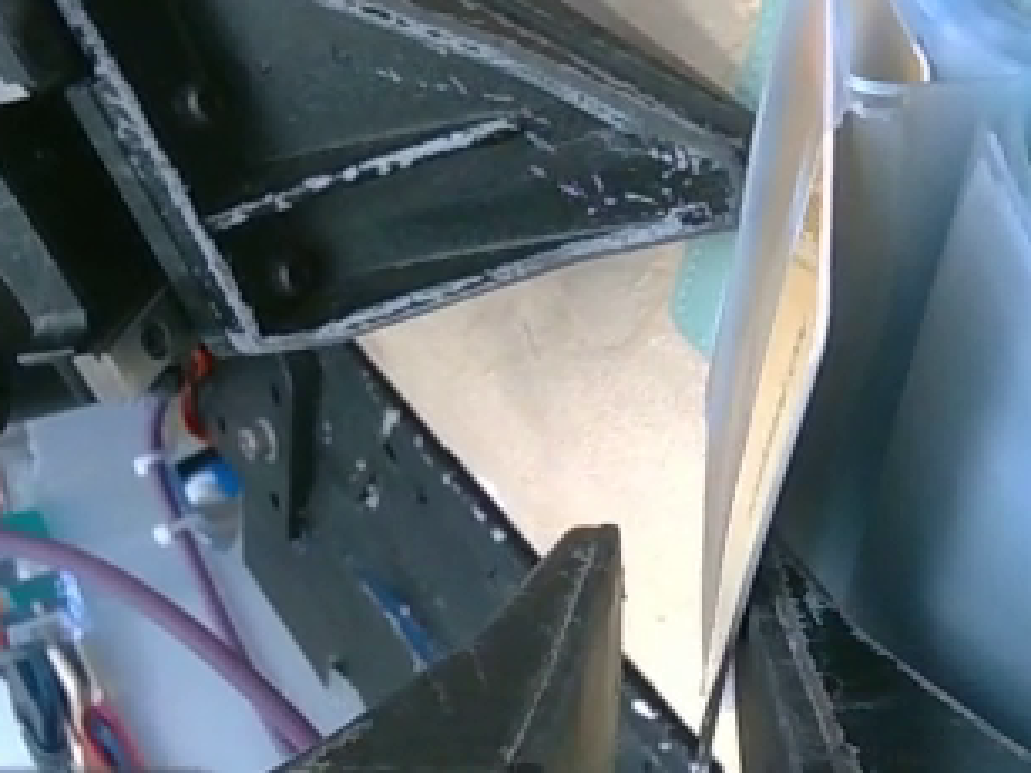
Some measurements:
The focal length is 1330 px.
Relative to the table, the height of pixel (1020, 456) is 0.047 m.
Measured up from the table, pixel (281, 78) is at 0.061 m.
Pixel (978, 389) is 0.045 m above the table.
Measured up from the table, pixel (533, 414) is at 0.000 m.
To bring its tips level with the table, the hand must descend 0.056 m.
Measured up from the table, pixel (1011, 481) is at 0.047 m.
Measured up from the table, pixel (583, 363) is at 0.000 m.
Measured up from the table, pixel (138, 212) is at 0.082 m.
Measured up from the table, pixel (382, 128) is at 0.050 m.
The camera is 0.138 m above the table.
